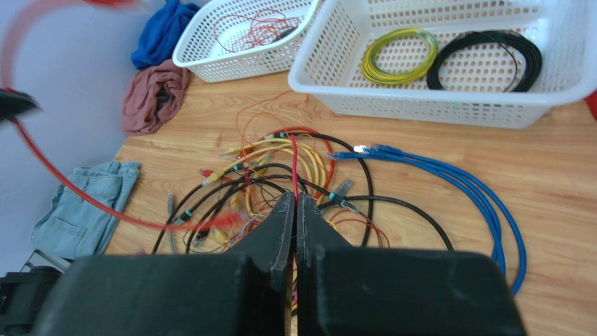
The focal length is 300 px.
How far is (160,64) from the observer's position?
76.3 centimetres

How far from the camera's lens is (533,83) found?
384mm

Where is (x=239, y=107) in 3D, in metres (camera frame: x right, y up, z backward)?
(-0.117, 0.125, -0.635)

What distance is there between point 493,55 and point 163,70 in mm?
695

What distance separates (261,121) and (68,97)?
1.591 ft

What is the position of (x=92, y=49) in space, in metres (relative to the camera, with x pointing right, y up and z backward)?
(-0.493, 0.287, -0.726)

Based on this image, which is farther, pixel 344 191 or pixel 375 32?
pixel 375 32

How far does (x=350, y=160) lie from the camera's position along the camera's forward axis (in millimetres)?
457

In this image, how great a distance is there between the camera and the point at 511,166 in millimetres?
359

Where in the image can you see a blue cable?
[462, 185]

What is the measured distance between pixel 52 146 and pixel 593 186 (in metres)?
0.949

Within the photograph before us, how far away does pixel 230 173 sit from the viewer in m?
0.546

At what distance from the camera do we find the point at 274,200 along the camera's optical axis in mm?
470

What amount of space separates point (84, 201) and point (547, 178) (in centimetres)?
80.8

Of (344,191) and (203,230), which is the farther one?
(203,230)

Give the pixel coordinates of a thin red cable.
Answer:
[294, 164]

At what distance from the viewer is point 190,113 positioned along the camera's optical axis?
2.298 feet

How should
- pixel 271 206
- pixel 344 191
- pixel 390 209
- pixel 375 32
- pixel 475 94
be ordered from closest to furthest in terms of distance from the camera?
pixel 475 94 → pixel 390 209 → pixel 344 191 → pixel 271 206 → pixel 375 32

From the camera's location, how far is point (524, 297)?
0.295m
